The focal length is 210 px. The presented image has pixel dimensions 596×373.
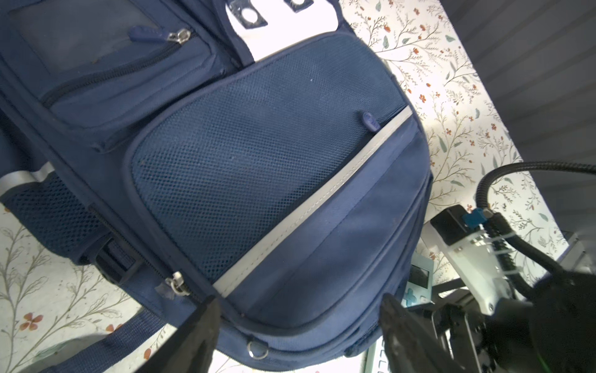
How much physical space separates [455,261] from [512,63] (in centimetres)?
53.9

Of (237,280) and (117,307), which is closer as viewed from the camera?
(237,280)

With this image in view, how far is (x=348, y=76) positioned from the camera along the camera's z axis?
195 mm

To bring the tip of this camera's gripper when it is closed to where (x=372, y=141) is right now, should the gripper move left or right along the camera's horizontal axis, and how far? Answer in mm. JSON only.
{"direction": "right", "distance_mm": 64}

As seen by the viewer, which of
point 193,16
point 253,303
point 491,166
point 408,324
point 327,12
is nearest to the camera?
point 408,324

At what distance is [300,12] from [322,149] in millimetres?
139

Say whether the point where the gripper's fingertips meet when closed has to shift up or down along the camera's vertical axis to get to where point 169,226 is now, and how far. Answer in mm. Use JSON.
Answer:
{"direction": "up", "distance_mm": 30}

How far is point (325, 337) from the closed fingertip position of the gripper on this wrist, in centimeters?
6.5

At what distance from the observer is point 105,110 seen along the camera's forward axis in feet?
0.422

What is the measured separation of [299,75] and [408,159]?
12.0 centimetres

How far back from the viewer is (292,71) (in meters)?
0.173

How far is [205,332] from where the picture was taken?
8.1 cm

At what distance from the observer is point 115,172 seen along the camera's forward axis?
13.6 centimetres

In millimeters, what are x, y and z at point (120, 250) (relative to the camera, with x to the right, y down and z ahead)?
(-138, 46, 161)

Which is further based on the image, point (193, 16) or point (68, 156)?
point (193, 16)

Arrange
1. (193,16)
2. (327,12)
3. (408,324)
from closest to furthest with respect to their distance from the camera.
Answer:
(408,324)
(193,16)
(327,12)

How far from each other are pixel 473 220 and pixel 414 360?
0.201m

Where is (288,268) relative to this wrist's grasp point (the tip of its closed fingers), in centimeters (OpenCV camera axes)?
(-0.5, -0.4, 3.2)

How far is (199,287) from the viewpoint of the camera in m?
0.111

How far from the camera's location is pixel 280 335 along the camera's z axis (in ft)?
0.371

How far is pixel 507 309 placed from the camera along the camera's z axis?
186 mm

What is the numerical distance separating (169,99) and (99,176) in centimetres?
6.4

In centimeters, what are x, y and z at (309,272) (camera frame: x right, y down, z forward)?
(0.7, 5.0, 13.0)

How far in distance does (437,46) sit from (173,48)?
1.770 ft

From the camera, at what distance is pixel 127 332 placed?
19.5 centimetres

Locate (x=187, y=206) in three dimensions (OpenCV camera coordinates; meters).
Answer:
(-0.064, 0.011, 0.121)

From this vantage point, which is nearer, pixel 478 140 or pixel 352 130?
pixel 352 130
